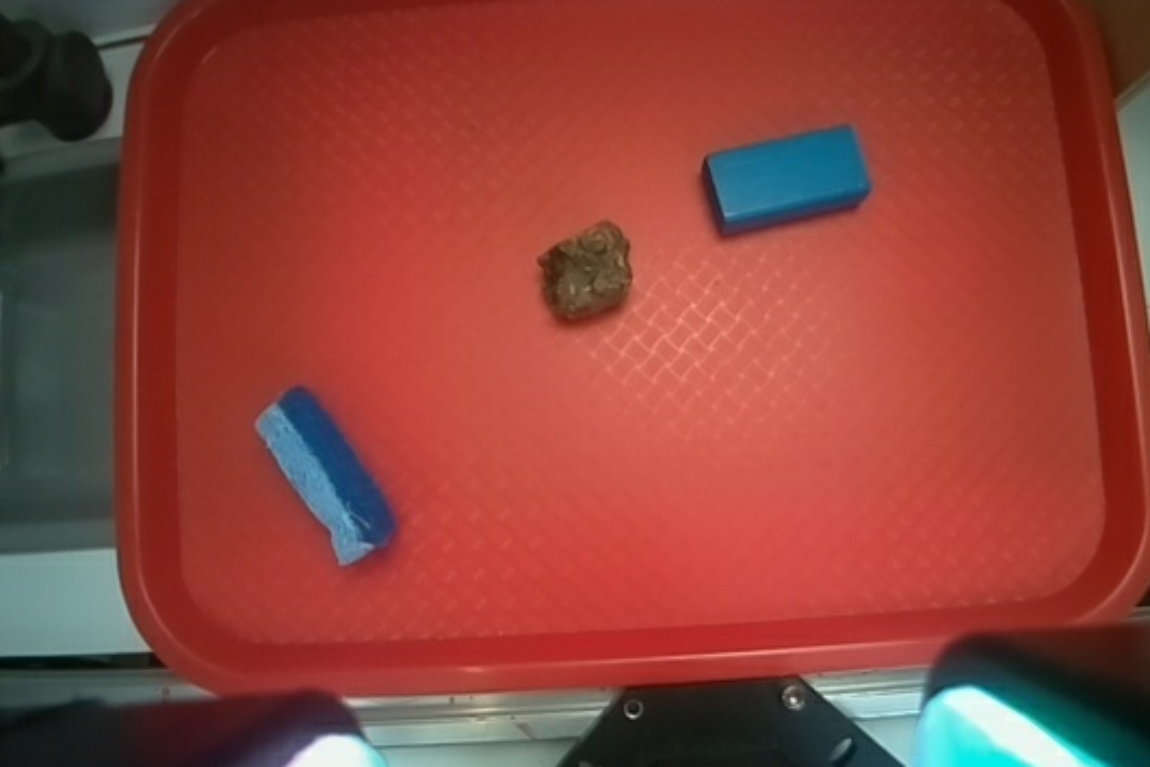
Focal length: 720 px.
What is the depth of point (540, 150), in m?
0.301
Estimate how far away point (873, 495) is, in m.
0.292
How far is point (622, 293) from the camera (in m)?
0.291
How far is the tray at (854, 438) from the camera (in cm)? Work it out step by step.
Actual size ≈ 41.9 cm
Edges: (120, 335), (1139, 282)
Size in the image = √((1139 − 120)² + (335 − 282)²) = 1020 px
Distance from the camera = focal length × actual size / size in the image = 720 × 41.9 / 1020 = 29.6 cm
